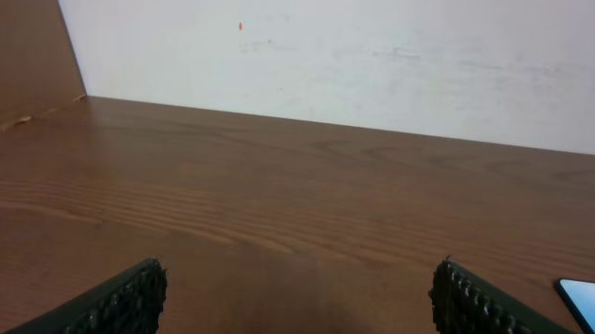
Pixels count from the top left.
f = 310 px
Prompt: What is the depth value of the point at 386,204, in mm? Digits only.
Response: 404

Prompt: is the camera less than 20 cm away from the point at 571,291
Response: no

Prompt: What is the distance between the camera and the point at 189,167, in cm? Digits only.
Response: 45.2

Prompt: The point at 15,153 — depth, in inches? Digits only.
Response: 18.1

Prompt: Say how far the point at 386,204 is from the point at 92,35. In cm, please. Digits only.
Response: 63.0

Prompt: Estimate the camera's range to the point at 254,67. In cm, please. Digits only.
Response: 58.5

